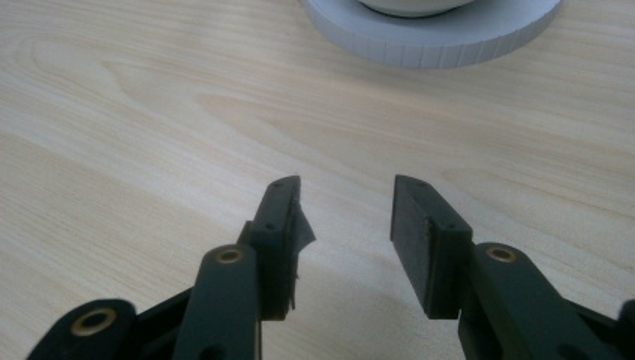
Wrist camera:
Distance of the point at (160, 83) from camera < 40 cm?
yes

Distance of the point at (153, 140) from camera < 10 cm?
no

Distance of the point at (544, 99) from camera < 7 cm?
no

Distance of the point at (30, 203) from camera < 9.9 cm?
no

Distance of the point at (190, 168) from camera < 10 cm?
no

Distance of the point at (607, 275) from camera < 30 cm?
yes

